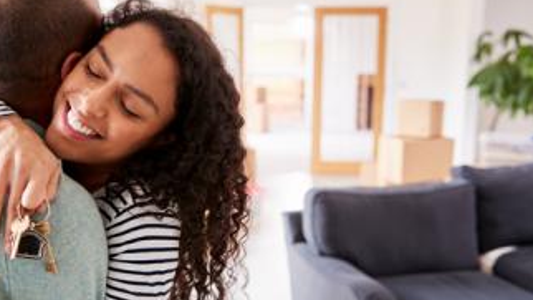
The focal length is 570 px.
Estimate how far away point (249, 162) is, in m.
5.420
